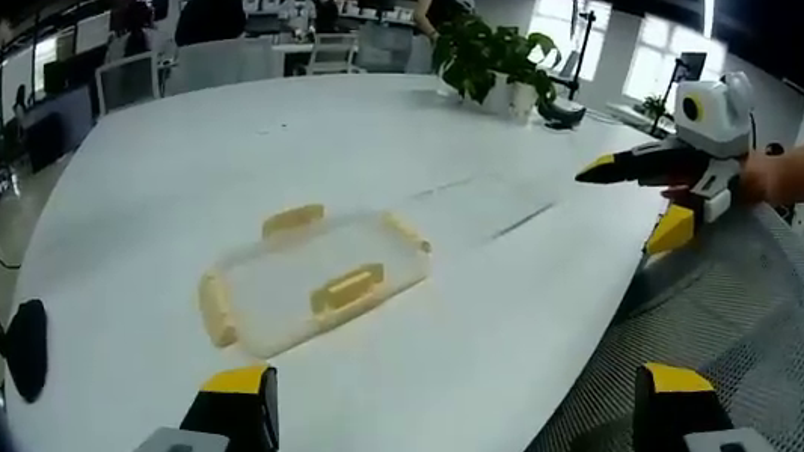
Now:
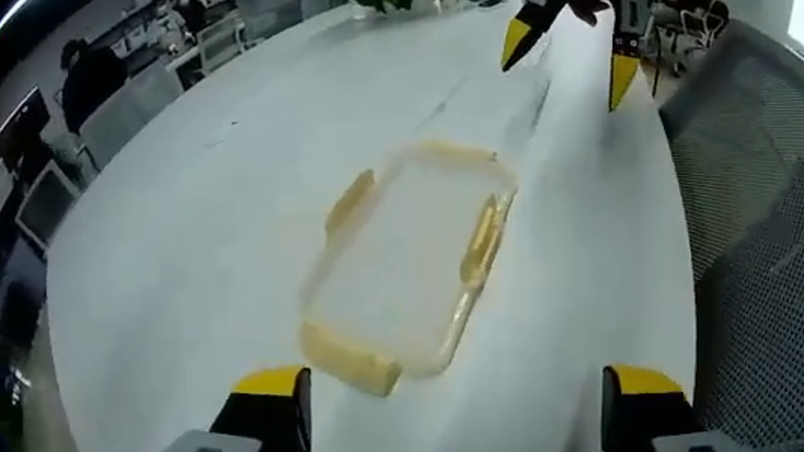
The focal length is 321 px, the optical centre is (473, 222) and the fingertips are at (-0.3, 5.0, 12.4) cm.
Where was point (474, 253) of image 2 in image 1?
[329, 295]
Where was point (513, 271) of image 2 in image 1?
[369, 333]
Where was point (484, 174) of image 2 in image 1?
[404, 253]
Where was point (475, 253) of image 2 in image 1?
[331, 296]
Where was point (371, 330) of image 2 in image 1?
[242, 304]
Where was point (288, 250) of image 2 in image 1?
[241, 229]
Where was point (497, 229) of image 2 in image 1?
[372, 294]
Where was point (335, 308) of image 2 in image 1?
[239, 278]
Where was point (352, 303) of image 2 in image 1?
[247, 282]
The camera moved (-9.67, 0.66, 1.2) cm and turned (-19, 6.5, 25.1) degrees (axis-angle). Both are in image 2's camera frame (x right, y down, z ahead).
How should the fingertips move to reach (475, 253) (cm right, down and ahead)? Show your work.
Match in image 1: (331, 296)
Lens distortion: small
Corrected for the turn = (331, 296) rotated by (19, -6.5, -25.1) degrees = (318, 253)
Parallax in x = 318 − 475 = -157 px
Pixels from centre = 318 − 473 = -155 px
Depth = (focal length × move right − pixels from centre × move ahead) / parallax = (321 × (-9.67) − (-155) × 1.2) / (-157) = (-3104.07 − (-186)) / (-157) = -2918.07 / (-157) = 18.6 cm
Right of the camera = (x − centre x) × depth / focal length = (475 − 473) × 18.6 / 321 = 0.1 cm
Down from the camera = (y − centre y) × depth / focal length = (253 − 222) × 18.6 / 321 = 1.8 cm
From the fingertips = (right, down, depth) − fingertips = (0.1, 1.8, 18.6) − (-0.3, 5.0, 12.4) = (0.4, -3.2, 6.2) cm
Between the fingers? no
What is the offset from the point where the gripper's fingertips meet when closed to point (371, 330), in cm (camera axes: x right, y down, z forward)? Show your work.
Match in image 1: (242, 304)
Lens distortion: too large to triangulate
Depth by eye ≈ 17.3 cm
Right of the camera ≈ -6.0 cm
Down from the camera ≈ 6.3 cm
From the fingertips = (right, down, depth) − fingertips = (-6.0, 6.3, 17.3) − (-0.3, 5.0, 12.4) = (-5.7, 1.3, 4.9) cm
Between the fingers? no
